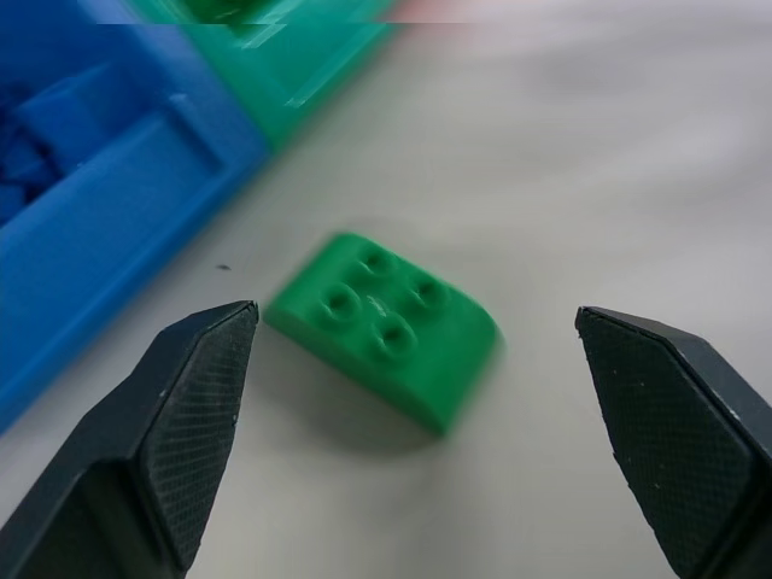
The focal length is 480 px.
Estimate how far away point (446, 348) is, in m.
0.128
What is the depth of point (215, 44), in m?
0.141
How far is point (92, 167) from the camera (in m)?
0.122
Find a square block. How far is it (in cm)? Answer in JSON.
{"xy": [376, 316], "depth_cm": 12.8}
